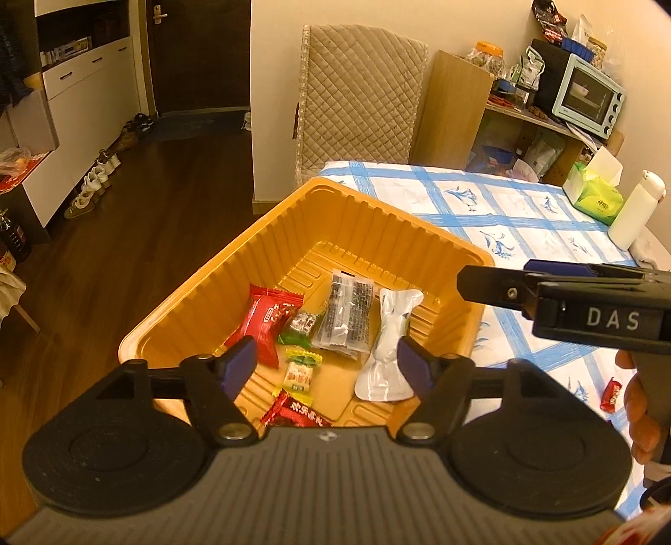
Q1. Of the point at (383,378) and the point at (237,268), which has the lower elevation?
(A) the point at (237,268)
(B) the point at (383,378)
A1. B

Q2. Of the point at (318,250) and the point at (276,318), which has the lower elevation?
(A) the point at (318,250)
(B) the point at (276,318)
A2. A

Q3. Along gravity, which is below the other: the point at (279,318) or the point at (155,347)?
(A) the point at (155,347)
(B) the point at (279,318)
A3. B

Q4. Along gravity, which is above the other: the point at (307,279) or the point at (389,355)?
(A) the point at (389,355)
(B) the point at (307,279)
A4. A

